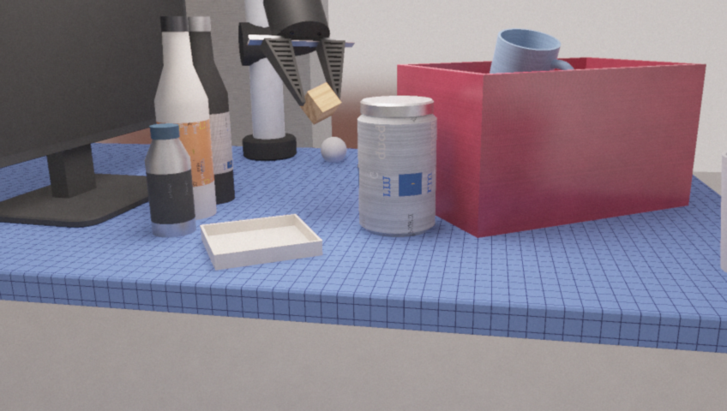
The segment joining the bottle at (187, 110) and the jar at (397, 165) has a length of 250 mm.
The camera's distance to the jar at (397, 165) comes out to 665 mm.
The depth of the cube at (320, 104) is 703 mm.
From the lens, the spot at (5, 113) is about 709 mm away.
The spot at (5, 113) and the spot at (626, 111) are 683 mm apart.
